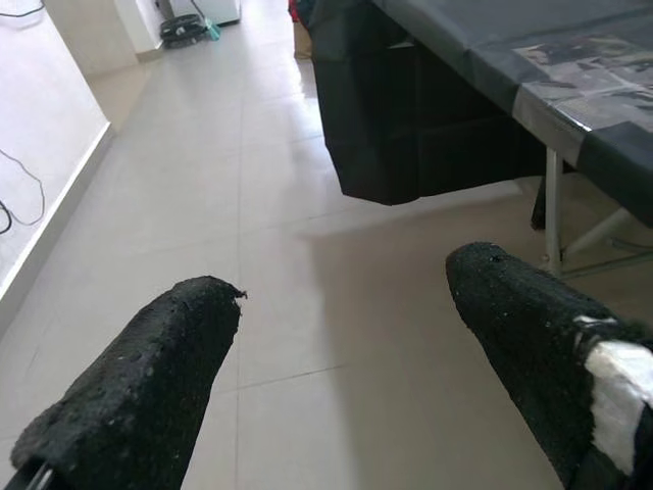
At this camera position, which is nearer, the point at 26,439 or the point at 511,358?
the point at 26,439

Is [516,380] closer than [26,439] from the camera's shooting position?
No

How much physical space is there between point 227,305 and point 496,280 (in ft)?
0.192

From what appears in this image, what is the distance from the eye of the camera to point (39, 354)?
109.3cm

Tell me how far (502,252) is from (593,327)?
3.1cm

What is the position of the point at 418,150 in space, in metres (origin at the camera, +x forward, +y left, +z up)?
(0.937, -0.191, 0.210)

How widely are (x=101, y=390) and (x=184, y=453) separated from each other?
2.2 cm

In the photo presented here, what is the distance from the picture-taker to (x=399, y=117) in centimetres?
87.3

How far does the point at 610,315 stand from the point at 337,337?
0.938m

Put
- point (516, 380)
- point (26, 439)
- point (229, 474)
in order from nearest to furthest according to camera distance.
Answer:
point (26, 439) < point (516, 380) < point (229, 474)

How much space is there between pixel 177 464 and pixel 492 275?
0.067m

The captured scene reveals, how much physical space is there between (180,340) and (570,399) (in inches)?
2.50

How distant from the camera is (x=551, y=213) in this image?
2.469 feet

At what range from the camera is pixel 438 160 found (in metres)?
0.959

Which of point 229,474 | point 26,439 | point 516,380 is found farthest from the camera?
point 229,474

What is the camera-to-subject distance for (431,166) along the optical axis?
969mm

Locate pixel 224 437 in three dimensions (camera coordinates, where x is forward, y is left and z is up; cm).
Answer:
(85.0, 22.3, -39.6)

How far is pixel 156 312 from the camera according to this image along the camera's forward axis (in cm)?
7.7

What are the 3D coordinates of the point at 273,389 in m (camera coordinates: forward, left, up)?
(0.908, 0.131, -0.317)

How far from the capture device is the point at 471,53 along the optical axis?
0.312m

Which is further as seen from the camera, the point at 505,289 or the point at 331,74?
the point at 331,74

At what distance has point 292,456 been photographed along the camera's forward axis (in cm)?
81.0

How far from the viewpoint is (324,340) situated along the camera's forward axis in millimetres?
974
